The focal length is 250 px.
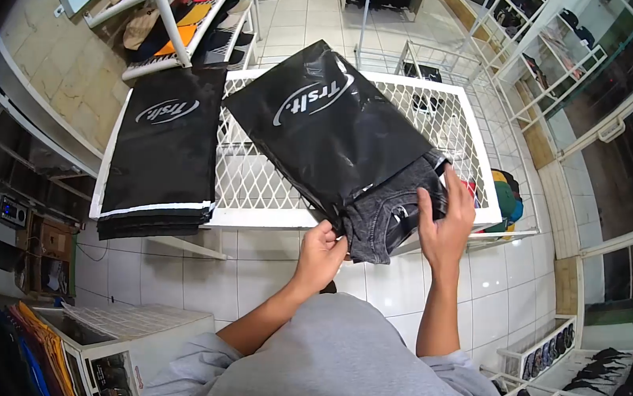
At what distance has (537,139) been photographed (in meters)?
1.632

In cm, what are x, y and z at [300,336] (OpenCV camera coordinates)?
(-2.5, 18.7, 29.2)

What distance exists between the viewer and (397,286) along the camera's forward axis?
148.5cm

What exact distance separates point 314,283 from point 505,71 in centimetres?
291.8

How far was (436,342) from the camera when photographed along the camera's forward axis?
0.323 metres

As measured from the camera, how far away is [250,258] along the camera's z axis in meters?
1.420

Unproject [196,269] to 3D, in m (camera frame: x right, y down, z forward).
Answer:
(-0.790, 0.458, 1.406)

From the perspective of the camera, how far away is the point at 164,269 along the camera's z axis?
1373 millimetres

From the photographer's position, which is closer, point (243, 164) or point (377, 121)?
point (377, 121)

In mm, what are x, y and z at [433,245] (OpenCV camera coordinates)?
(173, 72, 329)

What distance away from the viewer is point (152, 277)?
1349mm

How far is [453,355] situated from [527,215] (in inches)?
85.18

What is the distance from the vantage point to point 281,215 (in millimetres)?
431

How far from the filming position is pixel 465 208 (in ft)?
1.083

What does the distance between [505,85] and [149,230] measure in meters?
3.005

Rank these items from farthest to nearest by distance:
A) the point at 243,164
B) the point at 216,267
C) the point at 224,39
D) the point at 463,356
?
the point at 216,267
the point at 224,39
the point at 243,164
the point at 463,356

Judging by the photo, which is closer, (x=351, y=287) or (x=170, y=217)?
(x=170, y=217)

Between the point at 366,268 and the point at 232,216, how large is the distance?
1199 mm

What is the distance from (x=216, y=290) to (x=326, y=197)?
1.325 metres

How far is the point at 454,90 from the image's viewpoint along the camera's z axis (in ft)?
1.851

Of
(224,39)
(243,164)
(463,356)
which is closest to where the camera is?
(463,356)

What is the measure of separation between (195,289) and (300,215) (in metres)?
1.318

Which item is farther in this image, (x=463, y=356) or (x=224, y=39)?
(x=224, y=39)
